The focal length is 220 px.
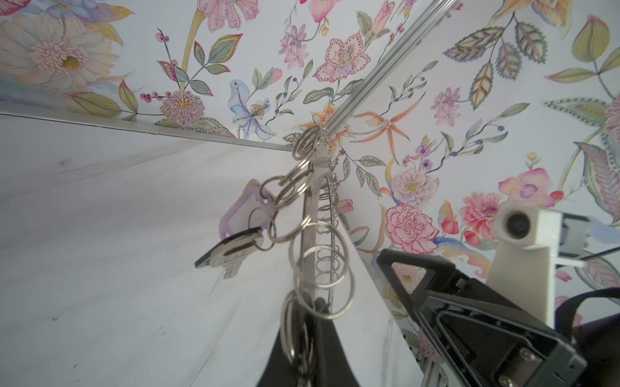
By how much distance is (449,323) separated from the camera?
0.501 feet

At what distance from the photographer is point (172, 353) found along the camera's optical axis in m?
0.282

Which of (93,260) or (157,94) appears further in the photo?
(157,94)

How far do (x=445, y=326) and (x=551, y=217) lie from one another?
0.363 feet

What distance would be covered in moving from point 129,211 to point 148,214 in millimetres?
24

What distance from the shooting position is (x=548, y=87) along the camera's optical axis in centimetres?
47.2

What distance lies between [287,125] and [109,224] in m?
0.525

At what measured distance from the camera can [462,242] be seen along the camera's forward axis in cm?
57.7

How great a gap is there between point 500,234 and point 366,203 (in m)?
0.556

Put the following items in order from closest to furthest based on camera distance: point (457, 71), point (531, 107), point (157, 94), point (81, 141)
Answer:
point (81, 141), point (157, 94), point (531, 107), point (457, 71)

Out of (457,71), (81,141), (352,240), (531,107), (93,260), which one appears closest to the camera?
(93,260)

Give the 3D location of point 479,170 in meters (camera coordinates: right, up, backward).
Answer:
(0.439, 0.042, -0.550)

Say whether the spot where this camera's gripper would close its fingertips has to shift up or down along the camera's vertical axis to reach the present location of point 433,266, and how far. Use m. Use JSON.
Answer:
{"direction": "down", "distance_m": 0.021}

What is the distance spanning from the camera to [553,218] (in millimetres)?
160

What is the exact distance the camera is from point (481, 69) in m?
0.542

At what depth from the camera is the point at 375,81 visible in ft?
2.290

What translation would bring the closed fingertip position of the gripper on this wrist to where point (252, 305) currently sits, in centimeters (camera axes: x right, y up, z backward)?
(-9.4, -14.2, -28.8)

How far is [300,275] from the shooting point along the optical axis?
7.7 centimetres

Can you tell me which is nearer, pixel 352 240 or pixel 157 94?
pixel 157 94

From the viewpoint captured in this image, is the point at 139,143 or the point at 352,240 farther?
the point at 352,240

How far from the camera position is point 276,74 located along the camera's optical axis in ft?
1.797

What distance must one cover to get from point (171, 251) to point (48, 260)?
0.423ft

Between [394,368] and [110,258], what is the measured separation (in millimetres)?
608

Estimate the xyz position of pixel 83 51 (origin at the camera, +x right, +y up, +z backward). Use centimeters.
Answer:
(-34.8, 19.9, -33.8)

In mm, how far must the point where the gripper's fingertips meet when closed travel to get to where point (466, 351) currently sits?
136

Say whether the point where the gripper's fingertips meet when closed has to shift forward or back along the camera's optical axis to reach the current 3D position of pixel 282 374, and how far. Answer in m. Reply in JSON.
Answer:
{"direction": "back", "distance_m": 0.035}

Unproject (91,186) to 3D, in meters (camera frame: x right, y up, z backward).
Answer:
(-0.322, 0.002, -0.326)
